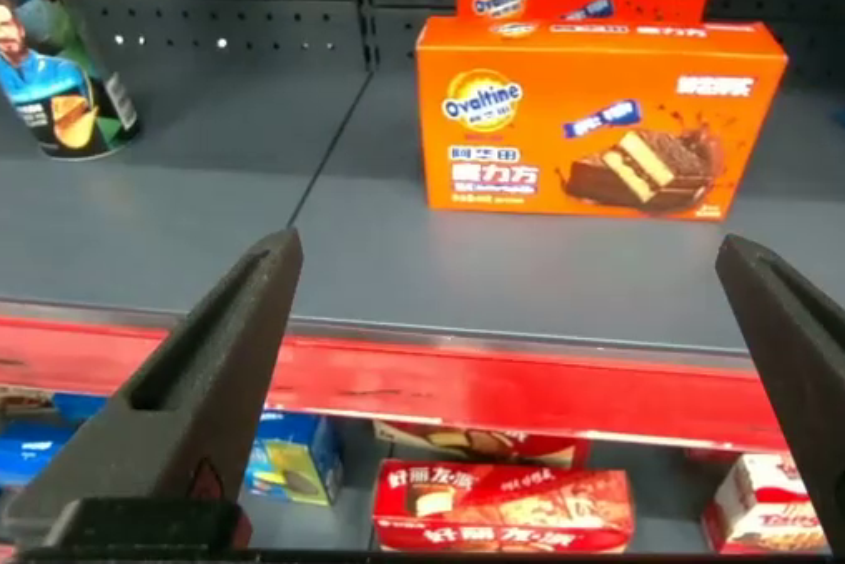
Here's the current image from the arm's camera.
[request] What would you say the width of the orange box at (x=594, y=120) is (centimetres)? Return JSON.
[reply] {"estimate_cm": 9.8}
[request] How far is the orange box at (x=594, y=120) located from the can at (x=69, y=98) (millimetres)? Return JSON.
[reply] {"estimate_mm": 305}
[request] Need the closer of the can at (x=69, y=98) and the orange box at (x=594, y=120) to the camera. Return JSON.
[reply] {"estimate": "orange box"}
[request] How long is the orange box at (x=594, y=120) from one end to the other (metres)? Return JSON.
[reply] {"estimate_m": 0.166}
